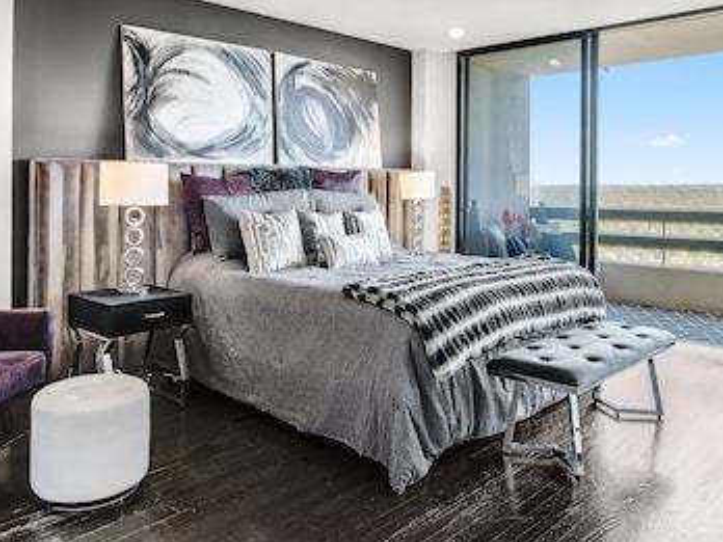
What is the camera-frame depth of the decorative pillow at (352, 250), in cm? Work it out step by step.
Edges: (320, 254), (374, 248)
True span parallel to the image plane ≈ 35.6 cm
Span in pixels = √((374 - 320)² + (254 - 248)²) = 54 px
Focal length ≈ 650 px
Distance from the camera = focal length · true span / span in pixels = 650 · 35.6 / 54 = 428.5 cm
